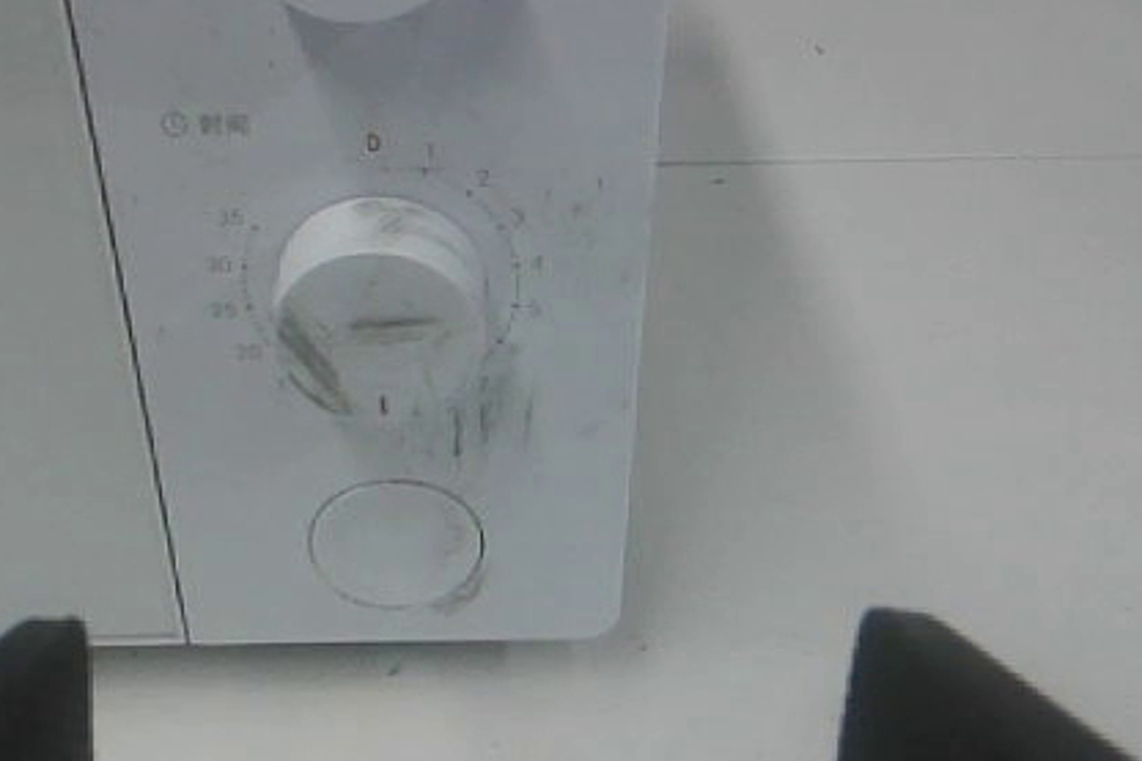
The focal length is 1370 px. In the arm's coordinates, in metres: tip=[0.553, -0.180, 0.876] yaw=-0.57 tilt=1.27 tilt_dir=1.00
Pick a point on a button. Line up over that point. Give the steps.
Button: pixel (396, 548)
Where the gripper would land: below the image
Error right in the image ≈ -0.008 m
Error up in the image ≈ 0.120 m
Image right, in the arm's axes = (cos(yaw), sin(yaw)) = (cos(-0.57), sin(-0.57)) = (0.842, -0.540)
Image up, in the arm's axes = (-sin(yaw), cos(yaw)) = (0.540, 0.842)
Move = error right × image right + error up × image up = -0.008 × (0.842, -0.540) + 0.120 × (0.540, 0.842) = (0.058, 0.105) m
New position = tip + move = (0.553, -0.180) + (0.058, 0.105) = (0.611, -0.075) m
Distance to move = √(0.058² + 0.105²) = 0.120 m
Lined up before the move (within 0.02 m)? 0.120 ≥ 0.02, so no
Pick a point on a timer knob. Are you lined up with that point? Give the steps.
Timer knob: pixel (385, 300)
Where the gripper would land: below the image
Error right in the image ≈ -0.011 m
Error up in the image ≈ 0.107 m
Image right, in the arm's axes = (cos(yaw), sin(yaw)) = (cos(-0.57), sin(-0.57)) = (0.842, -0.540)
Image up, in the arm's axes = (-sin(yaw), cos(yaw)) = (0.540, 0.842)
Move = error right × image right + error up × image up = -0.011 × (0.842, -0.540) + 0.107 × (0.540, 0.842) = (0.049, 0.096) m
New position = tip + move = (0.553, -0.180) + (0.049, 0.096) = (0.602, -0.084) m
Distance to move = √(0.049² + 0.096²) = 0.108 m
Lined up (within 0.02 m)? 0.108 ≥ 0.02, so no
